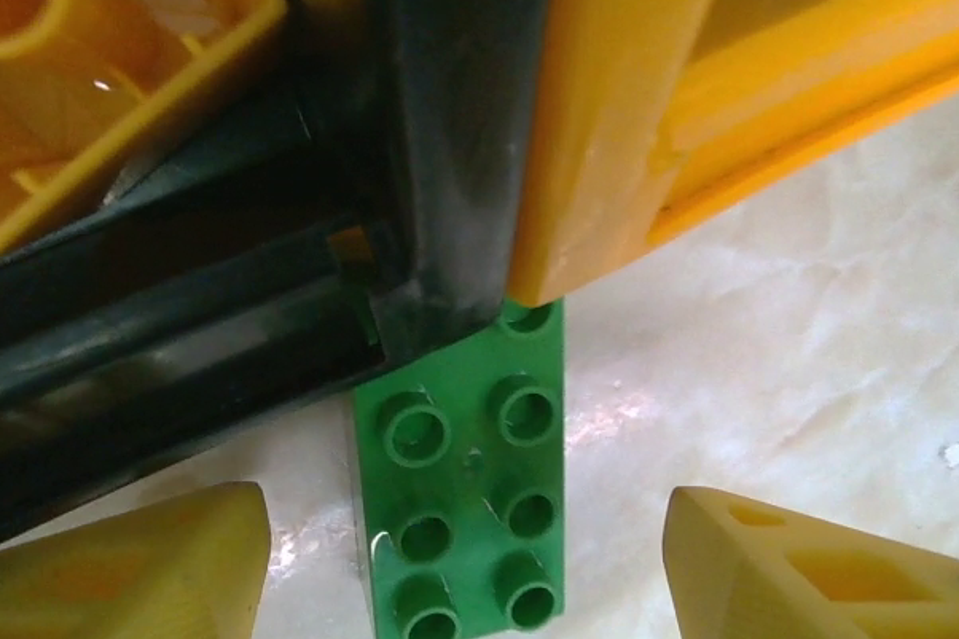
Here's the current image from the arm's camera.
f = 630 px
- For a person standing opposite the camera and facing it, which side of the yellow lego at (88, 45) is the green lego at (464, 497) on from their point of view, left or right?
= left
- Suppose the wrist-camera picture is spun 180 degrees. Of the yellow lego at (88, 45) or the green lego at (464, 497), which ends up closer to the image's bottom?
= the yellow lego
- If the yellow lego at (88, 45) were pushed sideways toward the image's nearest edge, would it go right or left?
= left
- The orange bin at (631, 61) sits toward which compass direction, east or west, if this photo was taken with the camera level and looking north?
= east
